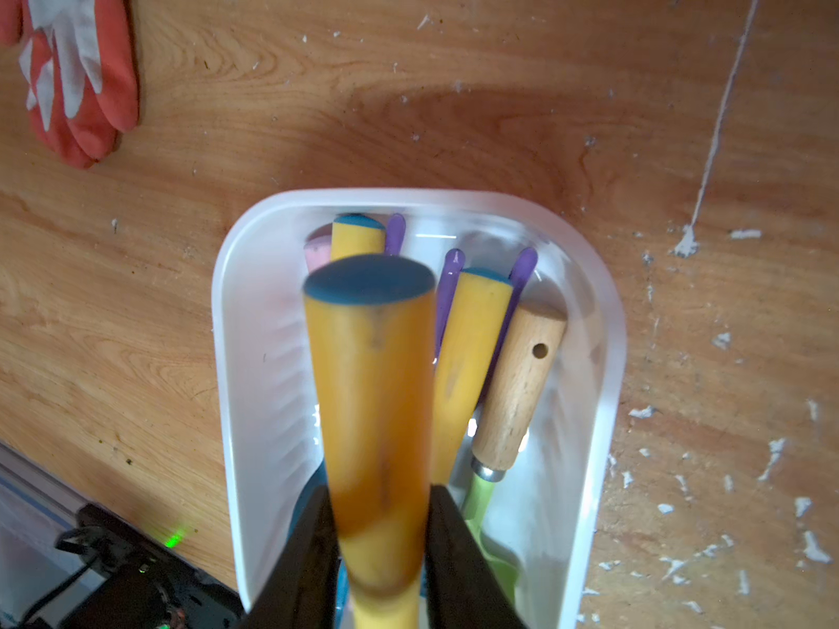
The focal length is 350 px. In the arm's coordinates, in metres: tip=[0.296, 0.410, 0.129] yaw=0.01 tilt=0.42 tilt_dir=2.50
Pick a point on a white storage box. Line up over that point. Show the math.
White storage box: at (543, 507)
Going straight down, the gripper lands at: (391, 509)
Error right in the image ≈ 0.050 m
Error up in the image ≈ -0.071 m
Image right, in the arm's axes = (cos(yaw), sin(yaw)) = (cos(0.01), sin(0.01)) = (1.000, 0.010)
Image up, in the arm's axes = (-sin(yaw), cos(yaw)) = (-0.010, 1.000)
Move = error right × image right + error up × image up = 0.050 × (1.000, 0.010) + (-0.071) × (-0.010, 1.000) = (0.051, -0.070) m
New position = tip + move = (0.296, 0.410) + (0.051, -0.070) = (0.347, 0.340) m
Distance to move = √(0.051² + (-0.070)²) = 0.087 m
Lined up before moving (within 0.02 m)? 0.087 ≥ 0.02, so no
